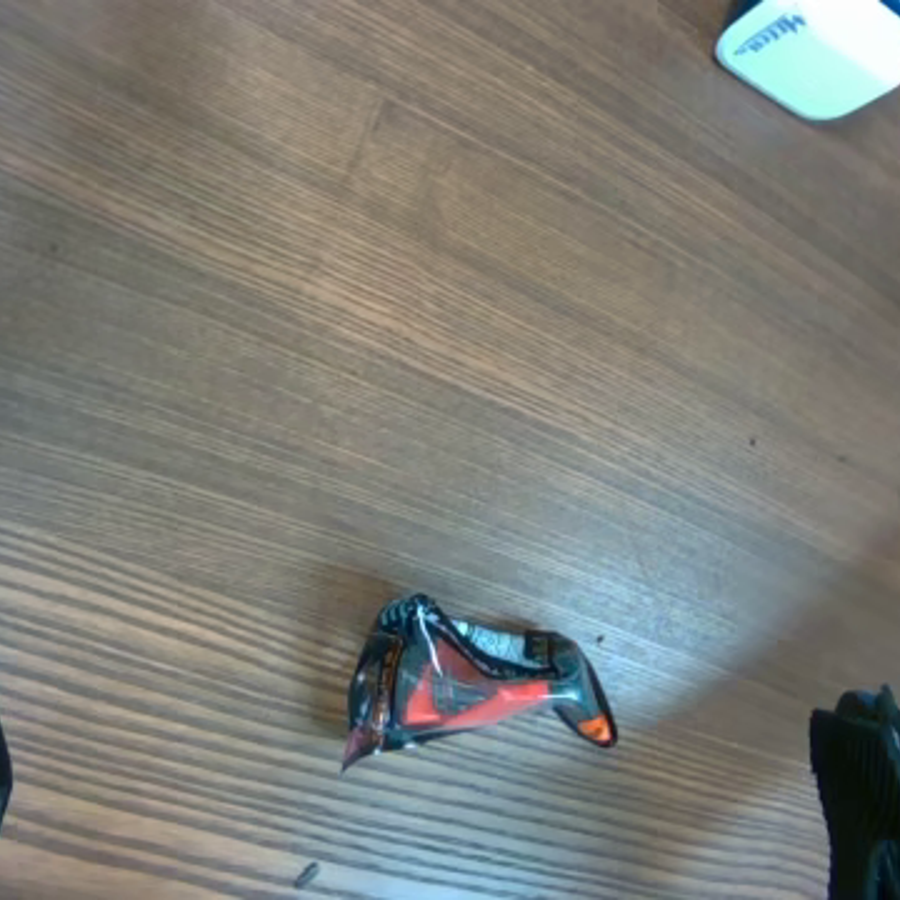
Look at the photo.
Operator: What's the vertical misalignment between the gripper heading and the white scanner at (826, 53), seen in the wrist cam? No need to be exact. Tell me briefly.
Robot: Approximately 7 cm up.
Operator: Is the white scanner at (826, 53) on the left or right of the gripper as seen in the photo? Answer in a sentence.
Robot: That's right.
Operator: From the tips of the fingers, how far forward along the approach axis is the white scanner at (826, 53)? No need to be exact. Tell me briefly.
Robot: Still 36 cm.
